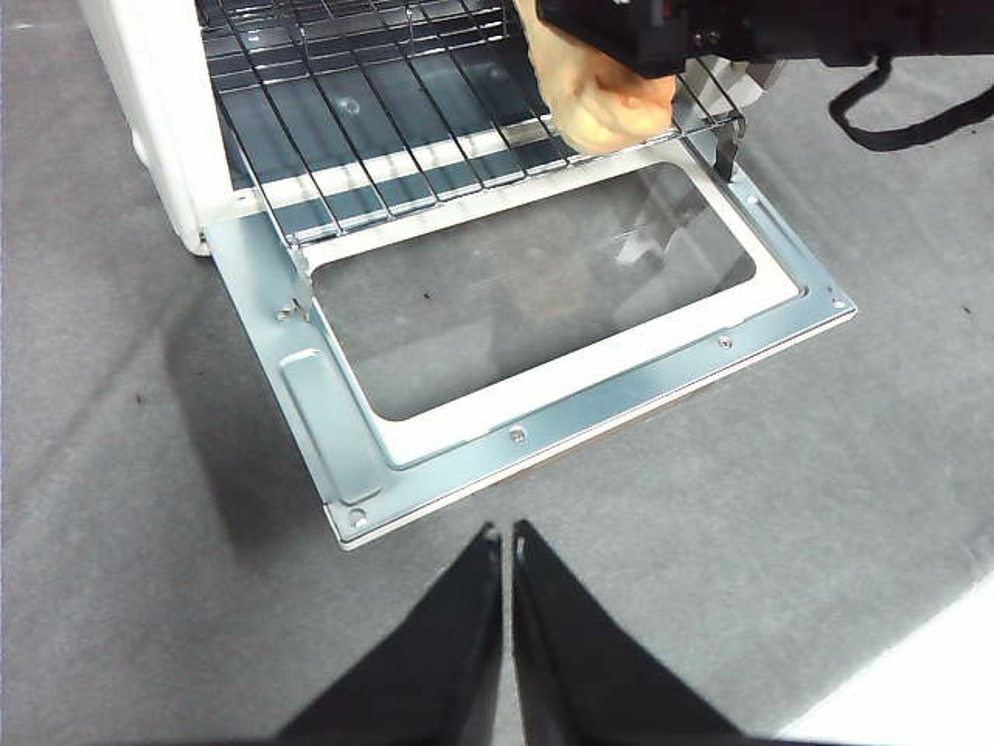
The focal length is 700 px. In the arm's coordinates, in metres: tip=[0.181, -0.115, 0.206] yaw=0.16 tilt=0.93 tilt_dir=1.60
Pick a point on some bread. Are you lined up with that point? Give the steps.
Bread: pixel (598, 101)
Going straight down, the gripper lands at: (434, 682)
Error right in the image ≈ 0.044 m
Error up in the image ≈ 0.190 m
Image right, in the arm's axes = (cos(yaw), sin(yaw)) = (cos(0.16), sin(0.16)) = (0.987, 0.159)
Image up, in the arm's axes = (-sin(yaw), cos(yaw)) = (-0.159, 0.987)
Move = error right × image right + error up × image up = 0.044 × (0.987, 0.159) + 0.190 × (-0.159, 0.987) = (0.013, 0.195) m
Goal = tip + move = (0.181, -0.115) + (0.013, 0.195) = (0.194, 0.080) m
Distance to move = √(0.013² + 0.195²) = 0.195 m
Lined up (within 0.02 m)? 0.195 ≥ 0.02, so no
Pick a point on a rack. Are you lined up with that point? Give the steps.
Rack: pixel (375, 109)
Going straight down, the gripper lands at: (434, 682)
Error right in the image ≈ -0.052 m
Error up in the image ≈ 0.291 m
Image right, in the arm's axes = (cos(yaw), sin(yaw)) = (cos(0.16), sin(0.16)) = (0.987, 0.159)
Image up, in the arm's axes = (-sin(yaw), cos(yaw)) = (-0.159, 0.987)
Move = error right × image right + error up × image up = -0.052 × (0.987, 0.159) + 0.291 × (-0.159, 0.987) = (-0.098, 0.279) m
Goal = tip + move = (0.181, -0.115) + (-0.098, 0.279) = (0.083, 0.164) m
Distance to move = √((-0.098)² + 0.279²) = 0.296 m
Lined up (within 0.02 m)? 0.296 ≥ 0.02, so no
